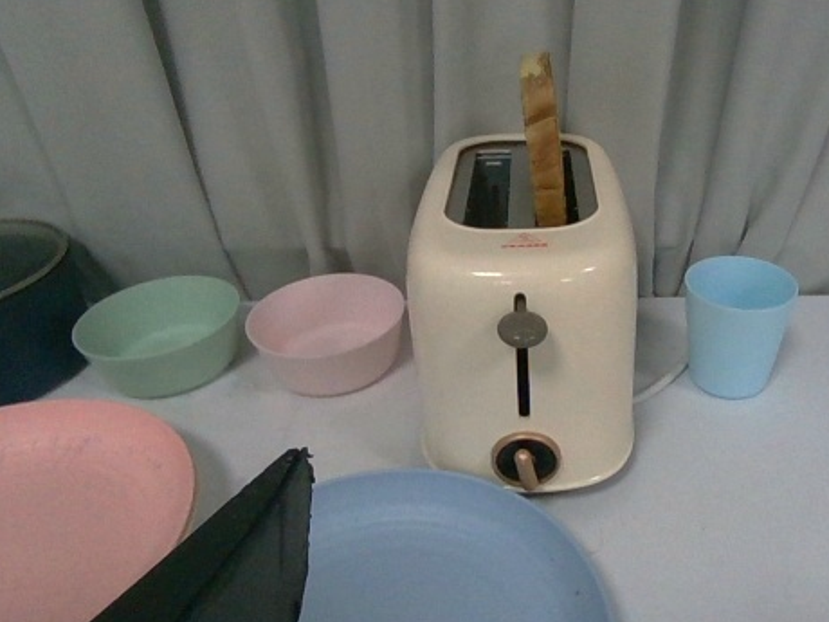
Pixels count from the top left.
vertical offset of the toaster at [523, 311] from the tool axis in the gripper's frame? down: 0.116 m
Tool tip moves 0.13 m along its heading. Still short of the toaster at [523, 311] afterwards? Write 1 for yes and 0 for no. 1
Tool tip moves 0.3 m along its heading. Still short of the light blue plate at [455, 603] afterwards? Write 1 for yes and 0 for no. 0
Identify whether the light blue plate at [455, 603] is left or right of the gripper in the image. left
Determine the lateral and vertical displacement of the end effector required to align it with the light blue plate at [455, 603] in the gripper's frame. left: 0.041 m; down: 0.254 m
